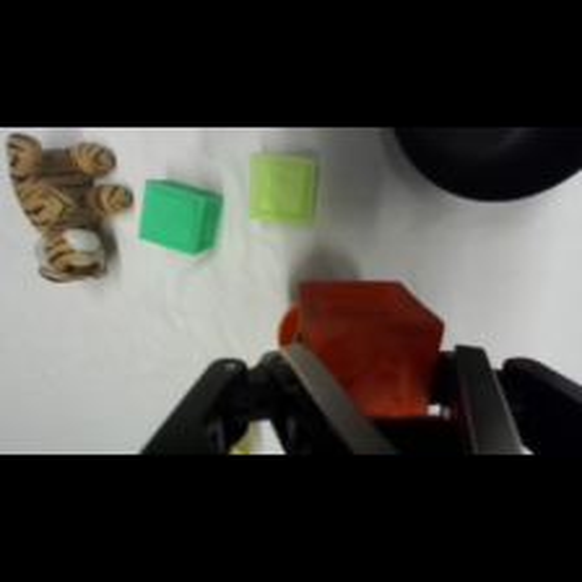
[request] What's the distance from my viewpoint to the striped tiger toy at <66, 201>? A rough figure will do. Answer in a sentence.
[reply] The striped tiger toy at <66, 201> is at a depth of 27 cm.
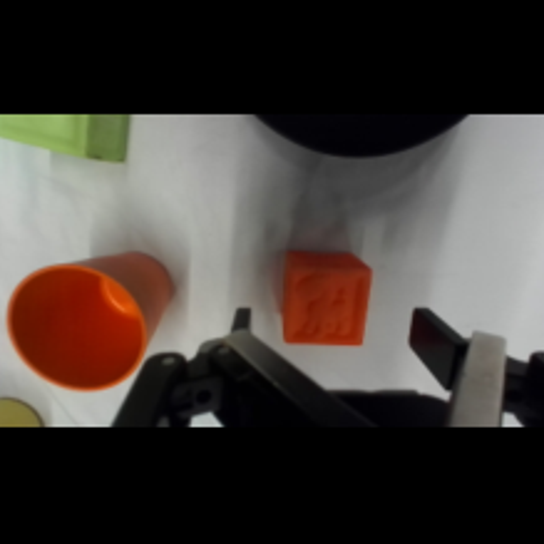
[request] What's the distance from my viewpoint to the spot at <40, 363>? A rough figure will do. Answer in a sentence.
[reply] The spot at <40, 363> is at a depth of 18 cm.
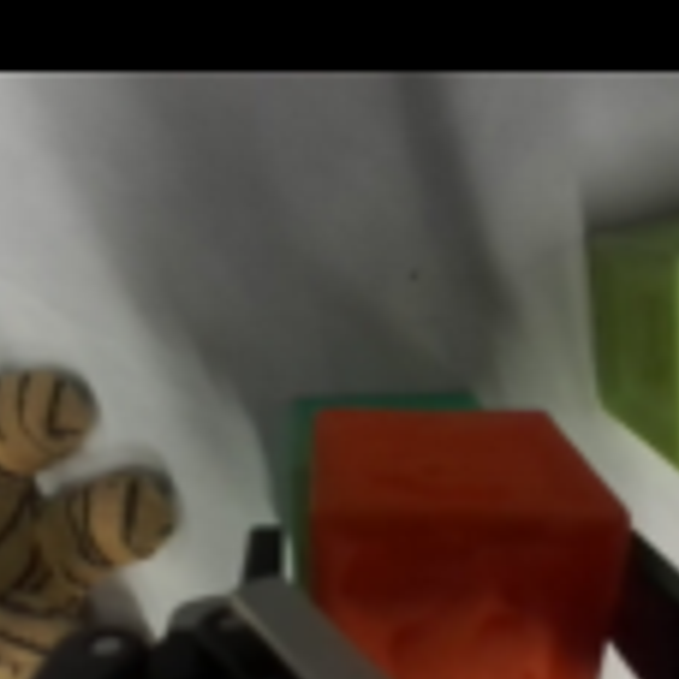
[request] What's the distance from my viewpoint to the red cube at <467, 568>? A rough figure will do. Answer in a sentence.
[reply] The red cube at <467, 568> is at a depth of 12 cm.
